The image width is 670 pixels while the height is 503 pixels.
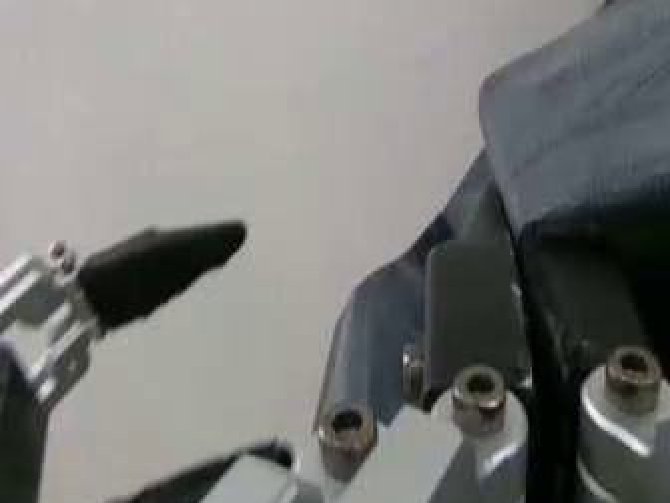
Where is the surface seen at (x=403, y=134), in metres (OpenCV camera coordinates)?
(0.042, -0.052, 0.386)

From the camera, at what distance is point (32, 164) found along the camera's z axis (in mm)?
617

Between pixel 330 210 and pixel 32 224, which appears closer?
pixel 330 210

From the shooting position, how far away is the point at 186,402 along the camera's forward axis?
1.789 ft

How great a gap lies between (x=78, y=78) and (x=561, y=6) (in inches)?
15.83

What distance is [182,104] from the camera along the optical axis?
494 mm

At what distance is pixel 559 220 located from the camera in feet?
0.349

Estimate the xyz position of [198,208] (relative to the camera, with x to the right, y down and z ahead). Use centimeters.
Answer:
(-9.8, -2.4, 50.1)

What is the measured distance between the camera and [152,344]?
1.836ft

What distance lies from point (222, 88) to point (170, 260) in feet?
0.719

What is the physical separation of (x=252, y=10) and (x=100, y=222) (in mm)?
215

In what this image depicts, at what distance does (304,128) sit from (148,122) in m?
0.151

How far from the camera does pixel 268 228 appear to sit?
463mm

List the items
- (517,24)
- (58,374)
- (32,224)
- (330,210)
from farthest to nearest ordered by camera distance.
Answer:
(32,224) > (330,210) > (517,24) > (58,374)

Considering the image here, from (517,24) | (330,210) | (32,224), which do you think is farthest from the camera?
(32,224)

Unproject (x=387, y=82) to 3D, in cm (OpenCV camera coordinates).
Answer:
(3.2, -7.5, 38.6)

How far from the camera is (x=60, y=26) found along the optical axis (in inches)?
22.18

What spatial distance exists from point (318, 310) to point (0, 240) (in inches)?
14.75

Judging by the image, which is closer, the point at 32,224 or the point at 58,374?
the point at 58,374

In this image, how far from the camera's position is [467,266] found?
0.351 feet

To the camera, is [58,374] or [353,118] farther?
[353,118]

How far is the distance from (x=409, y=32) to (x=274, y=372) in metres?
0.211

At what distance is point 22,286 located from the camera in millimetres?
255
